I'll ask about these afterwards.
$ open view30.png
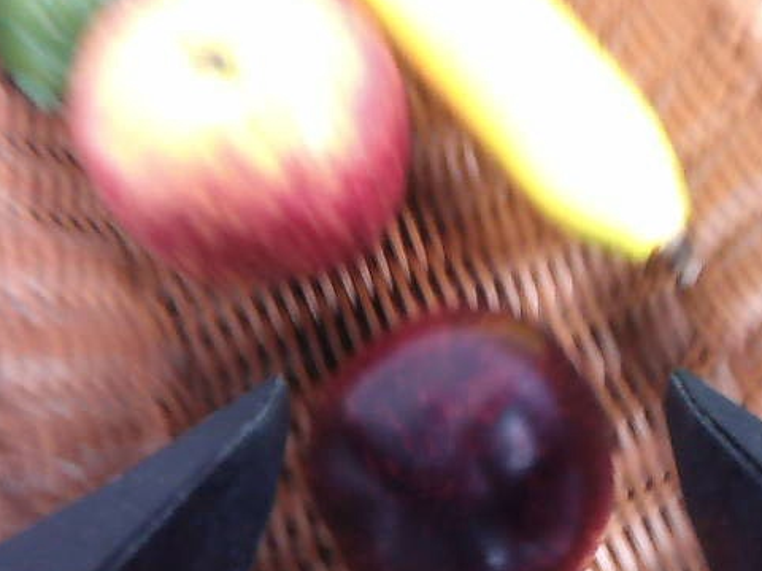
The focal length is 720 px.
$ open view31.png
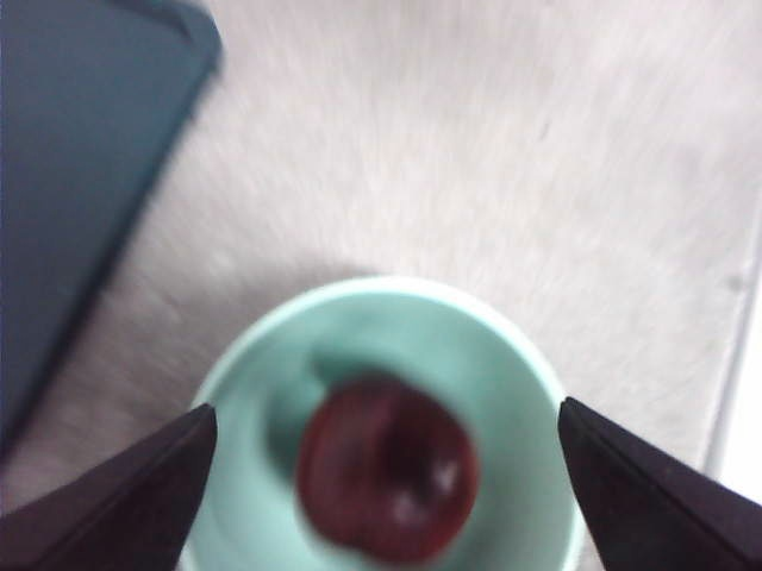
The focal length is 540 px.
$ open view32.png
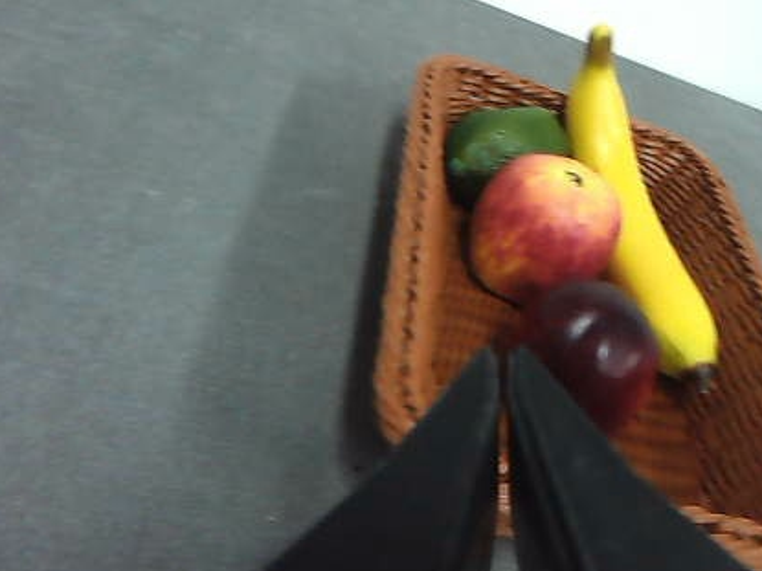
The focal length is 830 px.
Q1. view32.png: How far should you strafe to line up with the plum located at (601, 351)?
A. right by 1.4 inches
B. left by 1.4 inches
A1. A

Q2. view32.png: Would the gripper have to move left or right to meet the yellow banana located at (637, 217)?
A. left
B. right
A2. B

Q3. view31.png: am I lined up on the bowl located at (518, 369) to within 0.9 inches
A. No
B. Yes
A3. A

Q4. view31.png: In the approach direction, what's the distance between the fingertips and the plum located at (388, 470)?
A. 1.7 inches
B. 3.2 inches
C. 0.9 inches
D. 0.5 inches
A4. C

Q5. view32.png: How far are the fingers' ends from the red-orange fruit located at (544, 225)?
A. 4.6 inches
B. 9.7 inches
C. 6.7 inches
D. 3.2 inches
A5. B

